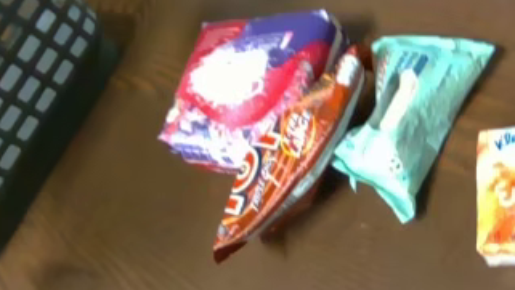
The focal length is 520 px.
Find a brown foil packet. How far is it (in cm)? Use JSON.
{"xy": [289, 156], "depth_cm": 33.3}
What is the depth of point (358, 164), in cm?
32.4
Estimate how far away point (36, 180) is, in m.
0.583
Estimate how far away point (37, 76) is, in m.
0.546
